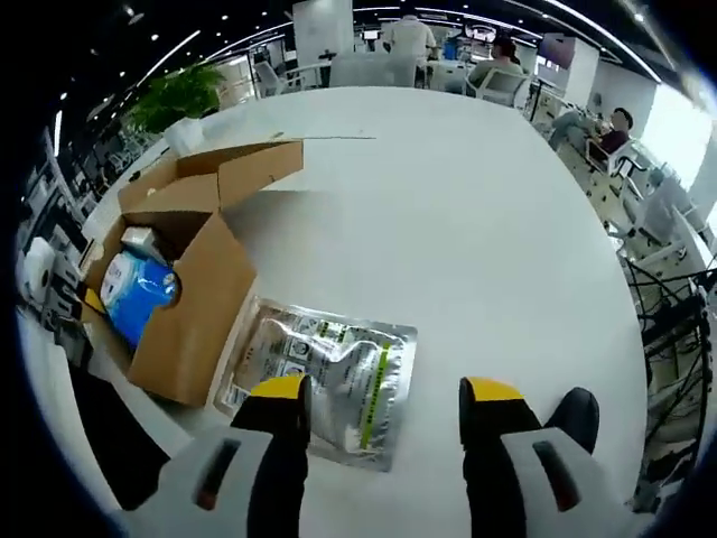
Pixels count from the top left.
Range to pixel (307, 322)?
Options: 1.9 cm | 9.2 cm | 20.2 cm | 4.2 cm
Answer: 20.2 cm
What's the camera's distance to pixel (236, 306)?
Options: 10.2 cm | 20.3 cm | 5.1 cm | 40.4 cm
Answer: 20.3 cm
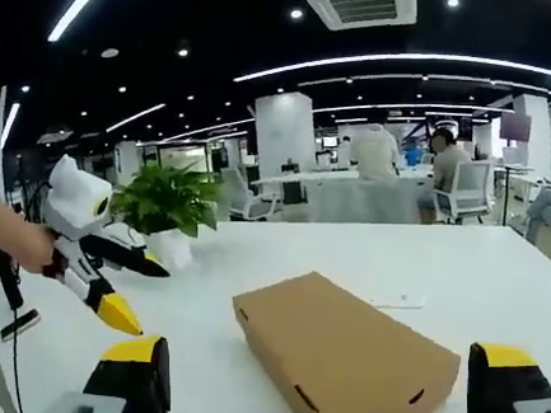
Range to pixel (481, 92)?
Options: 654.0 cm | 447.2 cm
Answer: 447.2 cm
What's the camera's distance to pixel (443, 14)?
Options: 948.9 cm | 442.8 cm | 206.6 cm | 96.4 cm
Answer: 206.6 cm
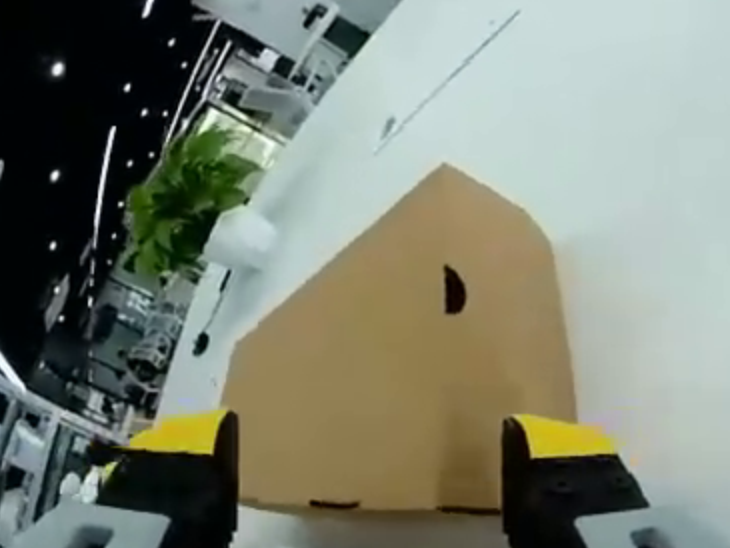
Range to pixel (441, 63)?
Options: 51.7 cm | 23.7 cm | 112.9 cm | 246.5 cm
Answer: 51.7 cm
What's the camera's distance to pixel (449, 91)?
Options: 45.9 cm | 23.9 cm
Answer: 45.9 cm
